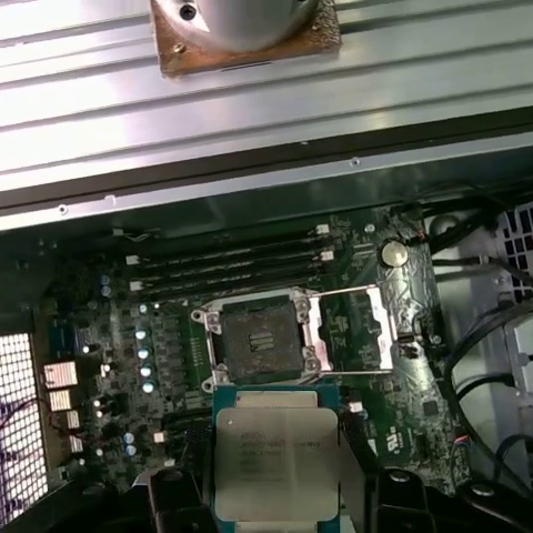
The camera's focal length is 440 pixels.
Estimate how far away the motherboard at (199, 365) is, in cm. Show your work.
Real size ≈ 29.9 cm
Endpoints: (45, 378), (442, 347)
Apparent size = √((442 - 45)² + (378 - 347)²) = 398 px
Depth = focal length × real size / apparent size = 440 × 29.9 / 398 = 33.1 cm
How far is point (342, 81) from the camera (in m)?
0.379
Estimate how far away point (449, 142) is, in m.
0.201
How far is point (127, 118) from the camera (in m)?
0.380
